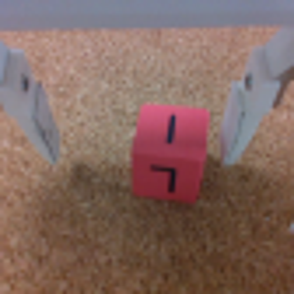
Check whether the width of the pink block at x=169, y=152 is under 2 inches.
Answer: yes
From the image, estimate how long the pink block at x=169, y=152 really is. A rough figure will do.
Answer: 2 inches
